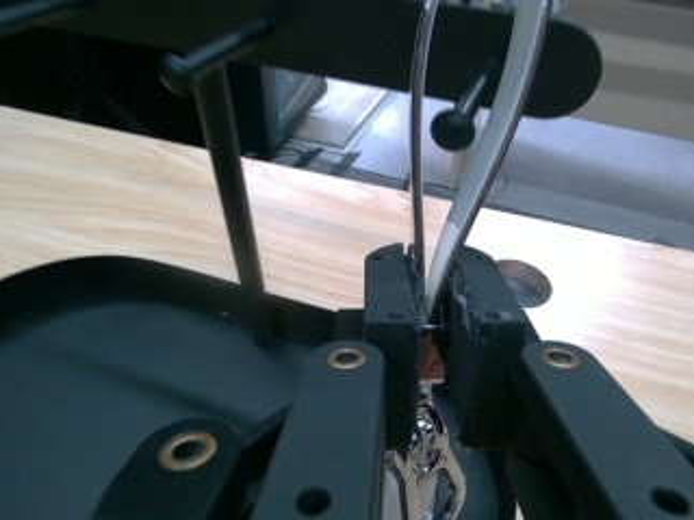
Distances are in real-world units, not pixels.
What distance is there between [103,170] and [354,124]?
1.60m

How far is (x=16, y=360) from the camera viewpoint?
271 millimetres

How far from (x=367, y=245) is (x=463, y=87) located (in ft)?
0.77

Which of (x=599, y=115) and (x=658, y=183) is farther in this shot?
(x=658, y=183)

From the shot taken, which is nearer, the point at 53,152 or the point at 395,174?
the point at 53,152

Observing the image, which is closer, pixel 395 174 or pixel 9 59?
pixel 9 59

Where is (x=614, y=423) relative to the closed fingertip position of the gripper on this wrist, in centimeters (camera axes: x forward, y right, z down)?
(-5.6, 1.4, 1.4)

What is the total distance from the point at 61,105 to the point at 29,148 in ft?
3.16

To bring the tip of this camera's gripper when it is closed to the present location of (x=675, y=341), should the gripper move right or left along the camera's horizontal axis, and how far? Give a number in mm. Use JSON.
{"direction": "right", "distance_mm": 194}

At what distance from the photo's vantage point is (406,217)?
14.93 inches

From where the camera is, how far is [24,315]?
28.8cm

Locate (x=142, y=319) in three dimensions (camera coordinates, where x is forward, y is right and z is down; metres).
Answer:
(0.293, -0.122, 0.036)

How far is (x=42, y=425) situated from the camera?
0.24m

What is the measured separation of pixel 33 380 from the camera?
26.3 centimetres

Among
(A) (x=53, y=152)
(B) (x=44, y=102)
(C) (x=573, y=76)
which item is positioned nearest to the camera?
(C) (x=573, y=76)

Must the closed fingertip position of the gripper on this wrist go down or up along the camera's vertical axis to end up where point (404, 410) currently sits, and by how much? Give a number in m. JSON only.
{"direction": "down", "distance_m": 0.020}

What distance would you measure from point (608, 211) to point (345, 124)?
105.3 centimetres

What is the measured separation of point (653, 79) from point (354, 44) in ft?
4.58

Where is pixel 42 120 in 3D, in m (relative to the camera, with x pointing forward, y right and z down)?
(0.491, -0.300, -0.139)

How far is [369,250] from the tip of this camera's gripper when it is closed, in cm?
23.7

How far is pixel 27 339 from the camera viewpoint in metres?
0.28

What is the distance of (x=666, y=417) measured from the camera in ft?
0.81

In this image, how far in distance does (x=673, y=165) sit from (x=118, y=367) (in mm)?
2165

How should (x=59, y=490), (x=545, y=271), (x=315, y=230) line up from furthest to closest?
(x=315, y=230)
(x=545, y=271)
(x=59, y=490)

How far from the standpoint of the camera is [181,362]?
0.27 meters

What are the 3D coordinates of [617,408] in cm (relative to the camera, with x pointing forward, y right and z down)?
(5.7, 3.5, 1.9)

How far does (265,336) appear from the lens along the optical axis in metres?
0.28
